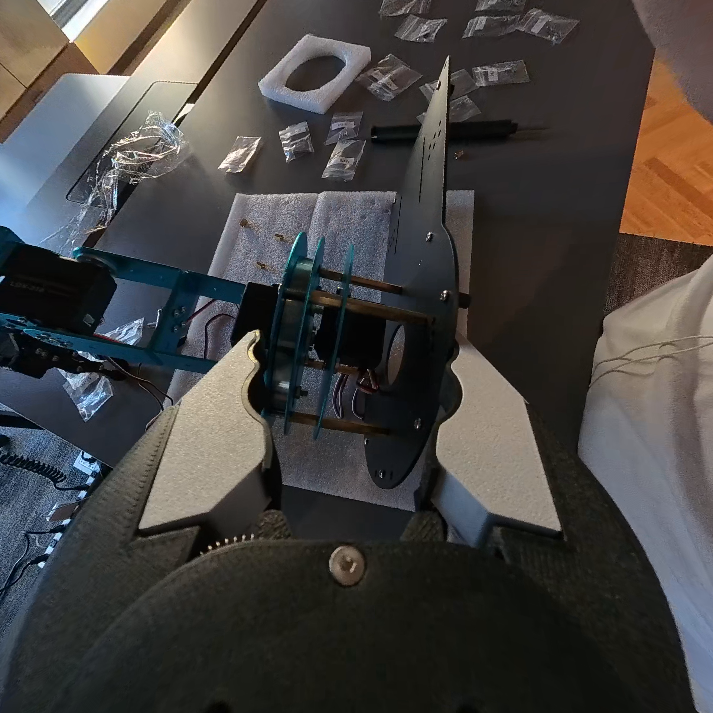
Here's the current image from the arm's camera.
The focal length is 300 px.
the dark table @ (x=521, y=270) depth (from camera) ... 27.9 cm
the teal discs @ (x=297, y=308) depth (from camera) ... 14.3 cm
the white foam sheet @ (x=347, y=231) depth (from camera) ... 32.4 cm
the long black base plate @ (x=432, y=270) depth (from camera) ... 15.1 cm
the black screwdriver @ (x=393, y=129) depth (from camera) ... 34.6 cm
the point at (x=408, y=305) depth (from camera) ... 18.2 cm
